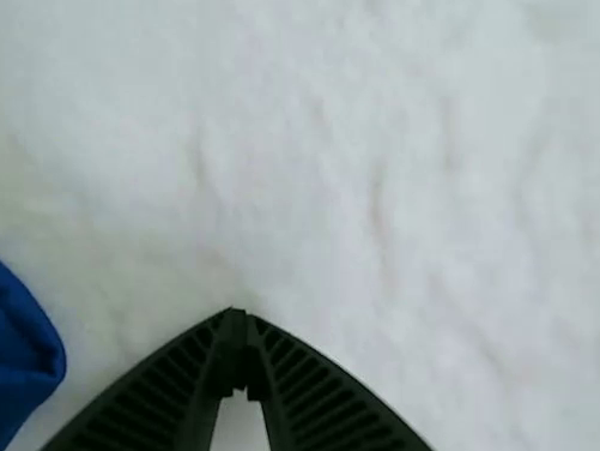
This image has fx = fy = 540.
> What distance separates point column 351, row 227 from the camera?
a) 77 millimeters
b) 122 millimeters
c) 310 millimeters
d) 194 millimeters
b) 122 millimeters
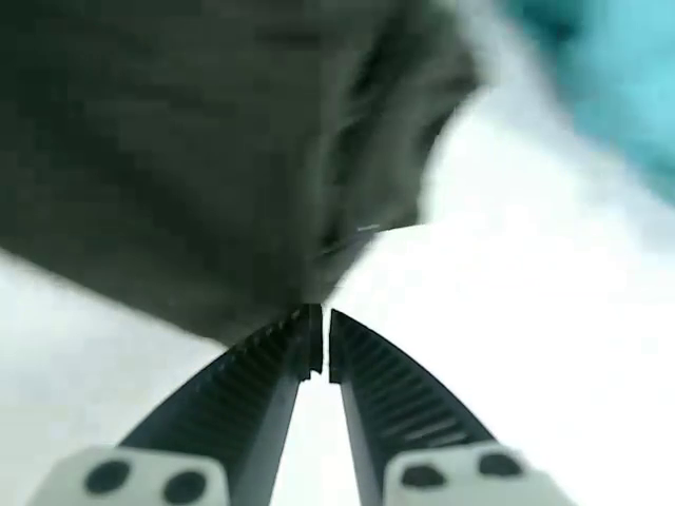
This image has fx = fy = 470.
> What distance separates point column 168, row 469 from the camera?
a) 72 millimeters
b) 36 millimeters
a) 72 millimeters
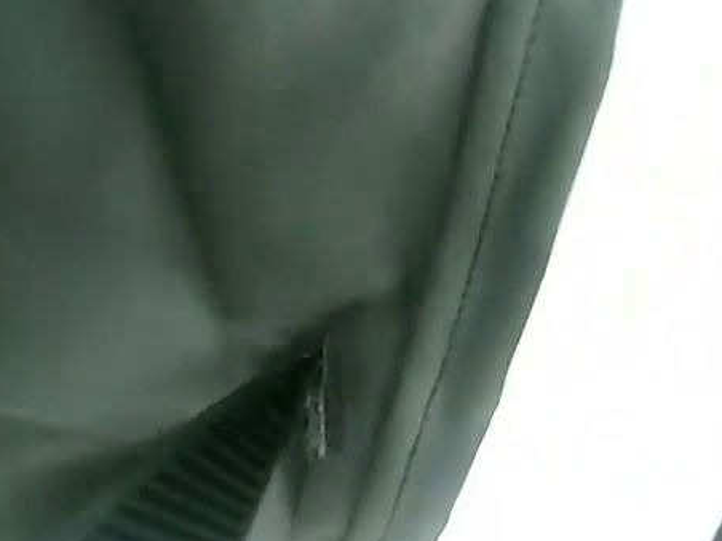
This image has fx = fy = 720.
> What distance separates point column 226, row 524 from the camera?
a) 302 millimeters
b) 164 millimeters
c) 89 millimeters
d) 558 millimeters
c) 89 millimeters
